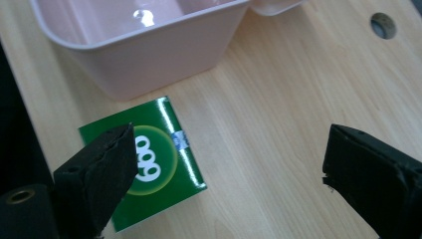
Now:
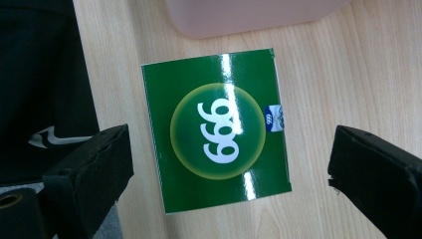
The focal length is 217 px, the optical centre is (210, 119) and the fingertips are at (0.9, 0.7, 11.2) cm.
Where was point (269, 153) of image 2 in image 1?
[183, 165]
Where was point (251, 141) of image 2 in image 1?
[167, 160]
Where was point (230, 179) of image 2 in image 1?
[159, 191]
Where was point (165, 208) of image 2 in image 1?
[115, 228]
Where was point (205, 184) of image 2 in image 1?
[141, 200]
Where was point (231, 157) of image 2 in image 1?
[156, 175]
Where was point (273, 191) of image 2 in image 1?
[193, 191]
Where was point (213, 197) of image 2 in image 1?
[149, 208]
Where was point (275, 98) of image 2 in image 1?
[178, 126]
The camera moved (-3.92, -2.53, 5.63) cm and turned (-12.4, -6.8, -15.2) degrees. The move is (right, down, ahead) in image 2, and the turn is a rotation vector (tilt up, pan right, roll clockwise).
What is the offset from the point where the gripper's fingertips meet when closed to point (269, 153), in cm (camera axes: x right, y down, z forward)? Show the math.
In image 1: (183, 165)
Lens distortion: small
Corrected for the turn = (183, 165) rotated by (12.4, 6.8, 15.2) degrees = (204, 113)
Disparity in x = 204 − 269 = -65 px
Pixels from centre = 204 − 210 = -6 px
Depth = (focal length × move right − pixels from centre × move ahead) / disparity = (217 × (-3.92) − (-6) × 5.63) / (-65) = (-850.64 − (-33.78)) / (-65) = -816.86 / (-65) = 12.6 cm
Right of the camera = (x − centre x) × depth / focal length = (269 − 210) × 12.6 / 217 = 3.4 cm
Down from the camera = (y − centre y) × depth / focal length = (153 − 119) × 12.6 / 217 = 2.0 cm
Offset = (right, down, depth) − fingertips = (3.4, 2.0, 12.6) − (0.9, 0.7, 11.2) = (2.5, 1.3, 1.4) cm
Would closing now pinch that exact spot? maybe
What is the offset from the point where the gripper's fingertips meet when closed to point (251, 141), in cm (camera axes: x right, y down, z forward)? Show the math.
In image 1: (167, 160)
Lens distortion: small
Corrected for the turn = (167, 160) rotated by (12.4, 6.8, 15.2) degrees = (191, 104)
Disparity in x = 191 − 251 = -60 px
Pixels from centre = 191 − 210 = -19 px
Depth = (focal length × move right − pixels from centre × move ahead) / disparity = (217 × (-3.92) − (-19) × 5.63) / (-60) = (-850.64 − (-106.97)) / (-60) = -743.67 / (-60) = 12.4 cm
Right of the camera = (x − centre x) × depth / focal length = (251 − 210) × 12.4 / 217 = 2.3 cm
Down from the camera = (y − centre y) × depth / focal length = (141 − 119) × 12.4 / 217 = 1.3 cm
Offset = (right, down, depth) − fingertips = (2.3, 1.3, 12.4) − (0.9, 0.7, 11.2) = (1.4, 0.6, 1.2) cm
Would closing now pinch that exact spot? maybe
